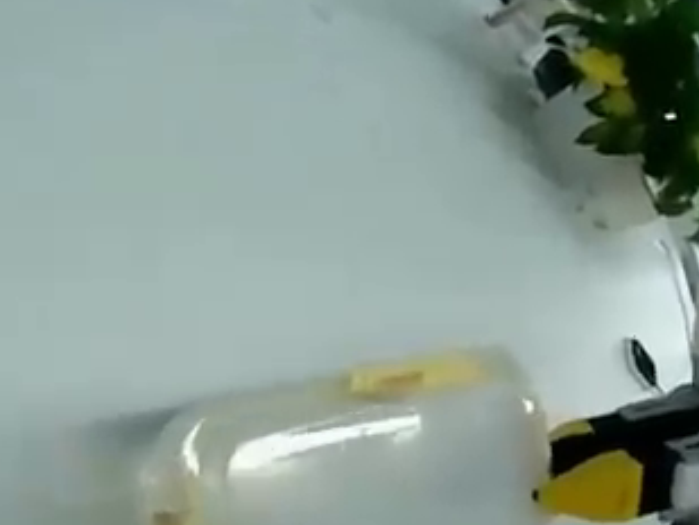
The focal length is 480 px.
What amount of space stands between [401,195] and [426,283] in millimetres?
64

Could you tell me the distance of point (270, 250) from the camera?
0.777 feet

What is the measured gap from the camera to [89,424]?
149 millimetres

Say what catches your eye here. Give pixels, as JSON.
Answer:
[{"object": "potted green plant", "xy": [659, 78]}, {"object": "clear plastic container", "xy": [351, 498]}]

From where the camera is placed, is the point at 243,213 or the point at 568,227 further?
the point at 568,227

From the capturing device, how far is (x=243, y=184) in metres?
0.243

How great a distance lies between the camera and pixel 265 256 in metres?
0.233

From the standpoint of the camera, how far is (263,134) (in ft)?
0.881

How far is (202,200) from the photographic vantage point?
0.732 ft

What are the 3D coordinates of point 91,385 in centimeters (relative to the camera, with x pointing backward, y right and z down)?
(-15.6, -9.6, 4.3)

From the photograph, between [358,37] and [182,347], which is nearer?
[182,347]

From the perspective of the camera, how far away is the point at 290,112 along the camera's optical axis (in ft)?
0.959

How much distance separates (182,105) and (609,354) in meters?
0.527

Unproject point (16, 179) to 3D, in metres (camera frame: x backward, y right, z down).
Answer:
(-0.167, -0.137, -0.045)

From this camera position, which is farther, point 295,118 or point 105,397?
point 295,118

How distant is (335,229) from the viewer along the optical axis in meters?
0.272

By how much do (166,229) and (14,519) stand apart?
13.8 centimetres

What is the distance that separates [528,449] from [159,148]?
0.226 m
